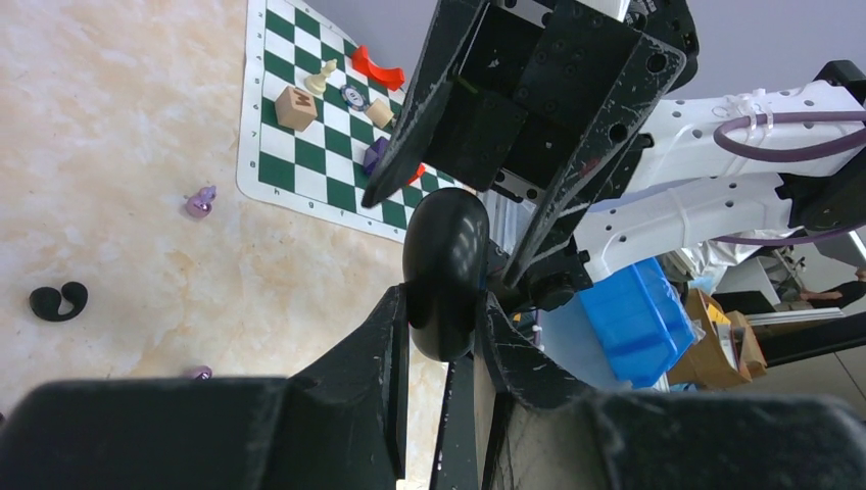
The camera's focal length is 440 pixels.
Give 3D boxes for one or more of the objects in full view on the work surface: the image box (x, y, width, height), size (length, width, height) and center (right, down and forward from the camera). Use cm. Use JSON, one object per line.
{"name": "purple toy figurine", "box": [186, 186, 30, 32], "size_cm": [2.1, 1.7, 2.0], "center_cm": [-18.4, -3.2, 35.3]}

